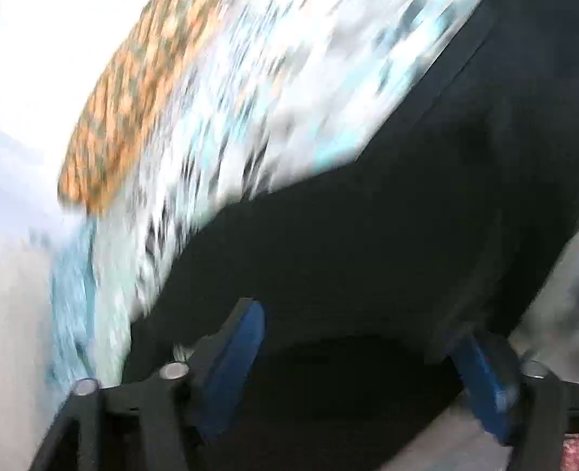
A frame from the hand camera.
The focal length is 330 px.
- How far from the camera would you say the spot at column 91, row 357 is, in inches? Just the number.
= 34.7
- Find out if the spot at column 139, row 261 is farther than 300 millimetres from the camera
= Yes.
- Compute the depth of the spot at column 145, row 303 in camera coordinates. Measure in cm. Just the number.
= 55.4
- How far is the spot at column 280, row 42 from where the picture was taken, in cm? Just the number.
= 43.0
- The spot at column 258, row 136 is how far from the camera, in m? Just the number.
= 0.374
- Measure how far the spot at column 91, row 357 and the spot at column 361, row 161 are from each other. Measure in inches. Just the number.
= 41.7
